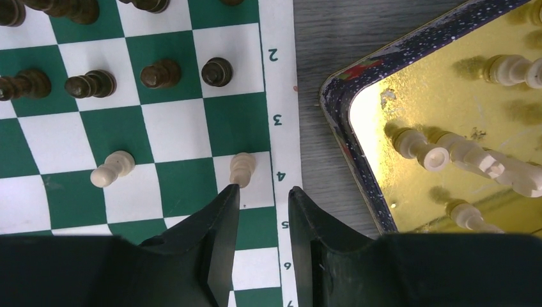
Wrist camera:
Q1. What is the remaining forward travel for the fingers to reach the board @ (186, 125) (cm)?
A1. 4.0 centimeters along the approach axis.

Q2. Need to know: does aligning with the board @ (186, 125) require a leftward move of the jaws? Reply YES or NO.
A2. YES

